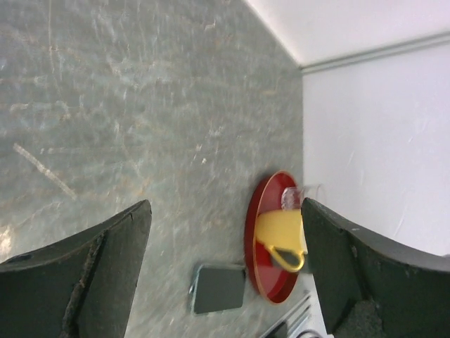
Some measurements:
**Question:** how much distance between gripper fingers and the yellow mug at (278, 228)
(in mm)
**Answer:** 407 mm

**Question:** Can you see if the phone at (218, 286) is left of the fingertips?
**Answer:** Yes

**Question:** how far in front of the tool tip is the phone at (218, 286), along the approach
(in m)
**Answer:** 0.057 m

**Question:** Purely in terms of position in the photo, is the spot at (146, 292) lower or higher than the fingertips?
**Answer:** Lower

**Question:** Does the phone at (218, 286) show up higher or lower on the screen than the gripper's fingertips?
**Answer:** Lower

